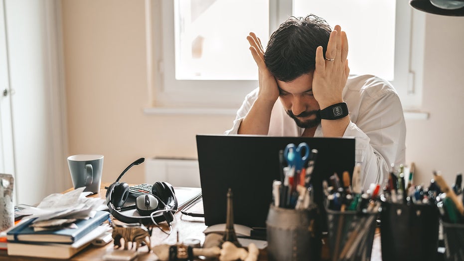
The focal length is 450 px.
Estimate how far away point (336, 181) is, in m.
0.84
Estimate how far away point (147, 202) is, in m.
1.22
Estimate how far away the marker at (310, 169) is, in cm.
82.6
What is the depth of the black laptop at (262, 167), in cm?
97.6
